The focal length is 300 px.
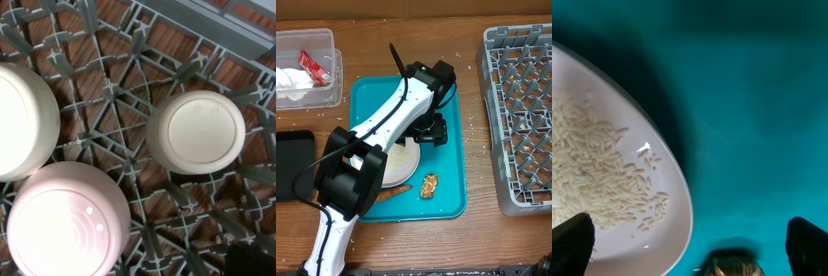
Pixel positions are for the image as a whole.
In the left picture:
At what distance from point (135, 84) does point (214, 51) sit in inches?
3.45

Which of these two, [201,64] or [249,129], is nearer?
[201,64]

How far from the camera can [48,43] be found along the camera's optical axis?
1.031 ft

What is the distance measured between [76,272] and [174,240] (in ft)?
0.43

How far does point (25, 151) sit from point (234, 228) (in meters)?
0.19

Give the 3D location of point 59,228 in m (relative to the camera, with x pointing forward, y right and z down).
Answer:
(0.234, -0.064, 0.074)

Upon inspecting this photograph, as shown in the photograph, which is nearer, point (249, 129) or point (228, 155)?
point (228, 155)

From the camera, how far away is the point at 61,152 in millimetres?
323

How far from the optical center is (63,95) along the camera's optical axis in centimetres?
32.3

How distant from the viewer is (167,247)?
335 mm

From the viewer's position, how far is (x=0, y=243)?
325mm

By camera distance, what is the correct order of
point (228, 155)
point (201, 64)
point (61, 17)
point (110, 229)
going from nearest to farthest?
point (228, 155) → point (110, 229) → point (201, 64) → point (61, 17)

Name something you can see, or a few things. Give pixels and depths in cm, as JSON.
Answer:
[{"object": "pale bowl", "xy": [66, 224], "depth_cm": 23.5}, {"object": "cup", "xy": [196, 133], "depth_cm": 21.5}]

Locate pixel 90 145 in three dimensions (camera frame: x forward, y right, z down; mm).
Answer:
(326, -53, 8)

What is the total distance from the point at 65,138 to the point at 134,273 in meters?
0.17

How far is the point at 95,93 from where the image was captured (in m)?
0.33

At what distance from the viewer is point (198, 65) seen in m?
0.30

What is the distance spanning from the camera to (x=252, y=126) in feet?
1.13
